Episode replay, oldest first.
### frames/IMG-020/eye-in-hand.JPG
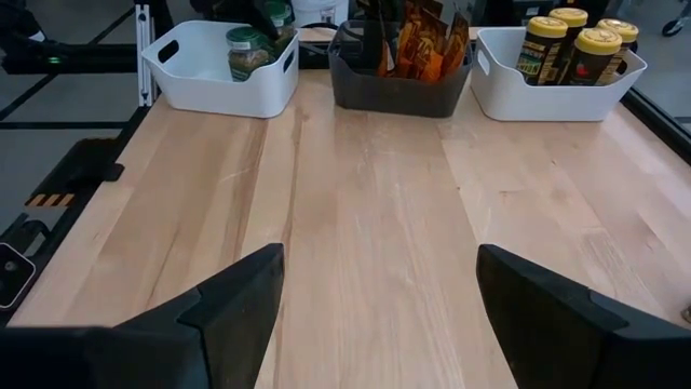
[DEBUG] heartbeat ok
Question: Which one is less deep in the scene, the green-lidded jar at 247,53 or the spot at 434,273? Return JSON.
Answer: {"result": "spot at 434,273"}

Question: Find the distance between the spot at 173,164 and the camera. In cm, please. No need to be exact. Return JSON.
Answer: {"result_cm": 43}

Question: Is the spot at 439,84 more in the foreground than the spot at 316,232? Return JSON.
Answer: {"result": false}

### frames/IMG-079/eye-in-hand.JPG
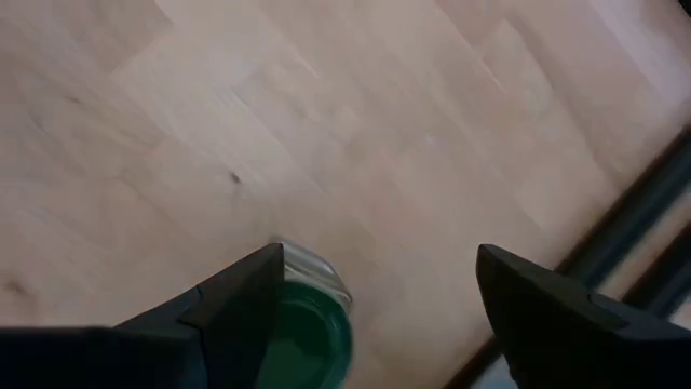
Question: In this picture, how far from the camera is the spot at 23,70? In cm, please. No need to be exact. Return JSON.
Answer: {"result_cm": 20}

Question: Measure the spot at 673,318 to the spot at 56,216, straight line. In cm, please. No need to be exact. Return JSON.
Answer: {"result_cm": 40}

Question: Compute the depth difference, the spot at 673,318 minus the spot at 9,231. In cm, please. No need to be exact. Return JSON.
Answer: {"result_cm": 4}

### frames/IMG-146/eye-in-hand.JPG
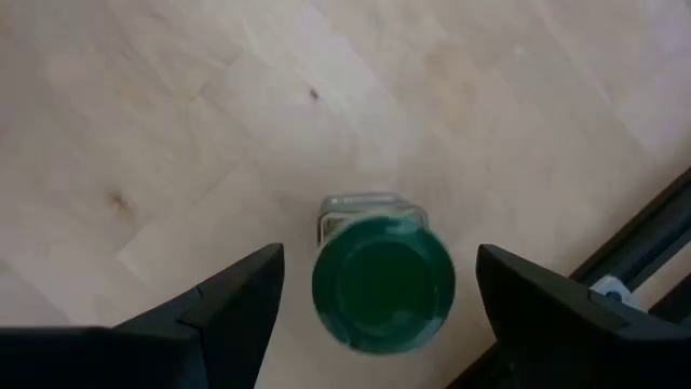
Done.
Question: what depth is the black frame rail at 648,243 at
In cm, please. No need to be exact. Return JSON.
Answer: {"result_cm": 21}

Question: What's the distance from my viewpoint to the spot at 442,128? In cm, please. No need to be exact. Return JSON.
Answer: {"result_cm": 21}

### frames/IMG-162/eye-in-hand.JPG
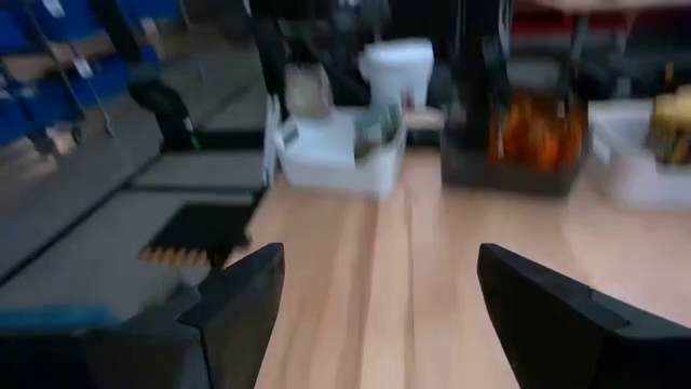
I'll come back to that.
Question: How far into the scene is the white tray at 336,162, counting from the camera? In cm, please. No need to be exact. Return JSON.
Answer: {"result_cm": 52}

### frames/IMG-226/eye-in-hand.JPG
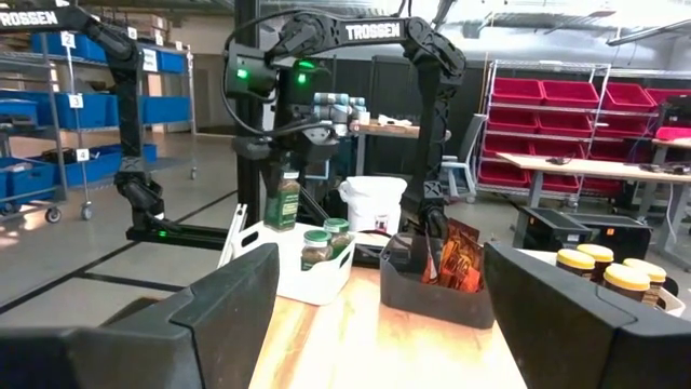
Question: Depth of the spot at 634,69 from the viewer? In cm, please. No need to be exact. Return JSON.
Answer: {"result_cm": 436}

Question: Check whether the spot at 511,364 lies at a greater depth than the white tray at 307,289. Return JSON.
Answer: {"result": false}

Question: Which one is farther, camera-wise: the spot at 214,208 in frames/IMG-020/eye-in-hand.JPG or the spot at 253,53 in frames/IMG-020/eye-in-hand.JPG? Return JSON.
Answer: {"result": "spot at 253,53 in frames/IMG-020/eye-in-hand.JPG"}

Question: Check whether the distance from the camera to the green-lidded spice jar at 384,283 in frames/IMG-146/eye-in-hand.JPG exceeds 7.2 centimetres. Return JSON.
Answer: {"result": true}

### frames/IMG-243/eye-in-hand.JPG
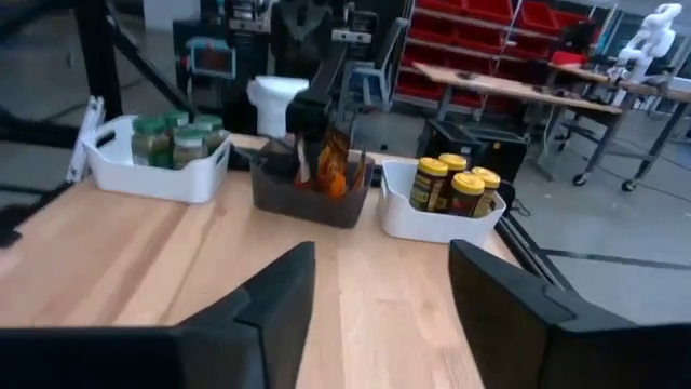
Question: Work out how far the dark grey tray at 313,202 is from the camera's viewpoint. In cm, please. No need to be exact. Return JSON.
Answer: {"result_cm": 55}

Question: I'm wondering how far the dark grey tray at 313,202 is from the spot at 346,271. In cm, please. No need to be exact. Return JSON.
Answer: {"result_cm": 13}

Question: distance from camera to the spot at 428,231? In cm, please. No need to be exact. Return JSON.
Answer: {"result_cm": 57}

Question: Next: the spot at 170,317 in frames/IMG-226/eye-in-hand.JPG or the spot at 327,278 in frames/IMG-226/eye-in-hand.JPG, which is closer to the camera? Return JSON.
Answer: {"result": "spot at 170,317 in frames/IMG-226/eye-in-hand.JPG"}

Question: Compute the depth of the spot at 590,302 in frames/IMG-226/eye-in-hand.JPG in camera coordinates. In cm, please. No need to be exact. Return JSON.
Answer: {"result_cm": 7}

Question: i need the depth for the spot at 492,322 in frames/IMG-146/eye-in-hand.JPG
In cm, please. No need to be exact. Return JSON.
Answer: {"result_cm": 9}

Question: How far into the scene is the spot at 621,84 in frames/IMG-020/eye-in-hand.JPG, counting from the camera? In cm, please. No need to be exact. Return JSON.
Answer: {"result_cm": 45}

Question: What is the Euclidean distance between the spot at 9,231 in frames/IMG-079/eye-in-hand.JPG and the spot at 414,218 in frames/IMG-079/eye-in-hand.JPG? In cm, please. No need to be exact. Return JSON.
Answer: {"result_cm": 23}

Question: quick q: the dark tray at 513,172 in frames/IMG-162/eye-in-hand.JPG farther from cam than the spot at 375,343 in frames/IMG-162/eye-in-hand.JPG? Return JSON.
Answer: {"result": true}

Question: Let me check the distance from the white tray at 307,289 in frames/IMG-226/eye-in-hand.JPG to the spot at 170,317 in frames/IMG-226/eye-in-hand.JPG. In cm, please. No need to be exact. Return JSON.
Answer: {"result_cm": 52}

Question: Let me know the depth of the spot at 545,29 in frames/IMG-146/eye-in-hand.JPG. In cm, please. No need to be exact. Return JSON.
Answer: {"result_cm": 21}

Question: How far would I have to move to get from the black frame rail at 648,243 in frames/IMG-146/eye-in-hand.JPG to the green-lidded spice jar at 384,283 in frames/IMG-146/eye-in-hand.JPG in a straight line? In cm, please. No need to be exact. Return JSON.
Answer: {"result_cm": 20}

